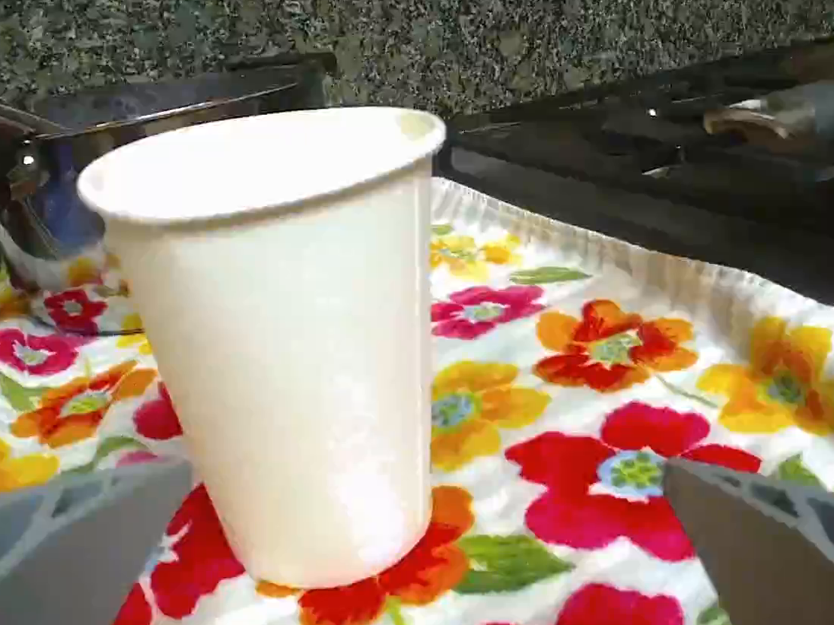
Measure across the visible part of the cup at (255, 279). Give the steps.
Actual size ≈ 12.0 cm
Edge pixels: (244, 565), (262, 114)
Apparent size = sqrt((262 - 244)^2 + (565 - 114)^2) = 451 px
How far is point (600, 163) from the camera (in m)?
0.468
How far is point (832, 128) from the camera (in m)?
0.217
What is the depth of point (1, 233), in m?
0.358
